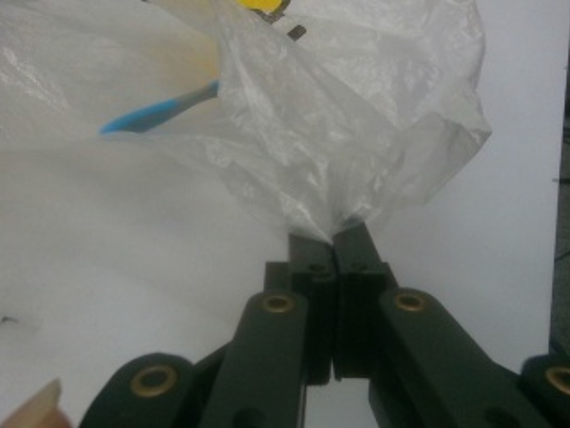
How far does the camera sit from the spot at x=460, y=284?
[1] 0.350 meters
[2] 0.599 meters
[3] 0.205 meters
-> 3
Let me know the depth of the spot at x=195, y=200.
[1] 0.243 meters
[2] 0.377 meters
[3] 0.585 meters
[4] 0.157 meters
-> 1
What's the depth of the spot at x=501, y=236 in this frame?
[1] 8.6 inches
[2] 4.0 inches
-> 1
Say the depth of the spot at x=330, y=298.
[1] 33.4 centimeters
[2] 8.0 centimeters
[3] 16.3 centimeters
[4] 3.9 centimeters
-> 2
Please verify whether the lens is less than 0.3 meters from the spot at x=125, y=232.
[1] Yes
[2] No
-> 1
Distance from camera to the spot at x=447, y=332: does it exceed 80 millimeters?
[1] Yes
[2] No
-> 2
